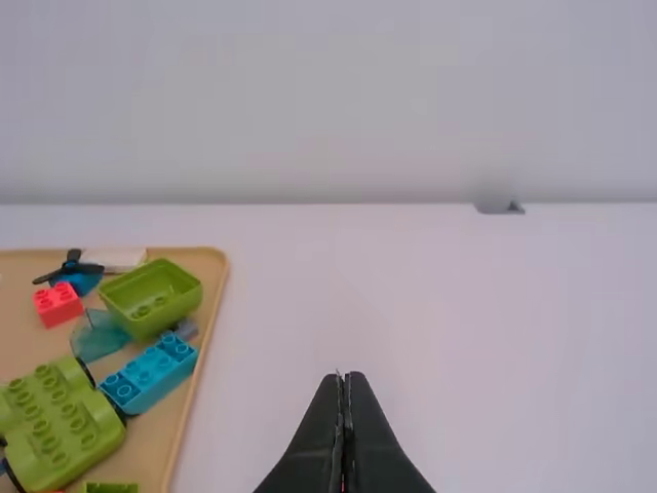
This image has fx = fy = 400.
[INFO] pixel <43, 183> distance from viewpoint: 21.8 in
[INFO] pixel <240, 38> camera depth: 18.5 in
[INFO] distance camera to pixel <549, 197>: 23.8 in
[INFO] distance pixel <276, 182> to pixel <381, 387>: 13.8 in
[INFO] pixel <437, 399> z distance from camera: 11.9 in
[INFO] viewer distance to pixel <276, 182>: 22.4 in
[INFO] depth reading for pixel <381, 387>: 12.2 in
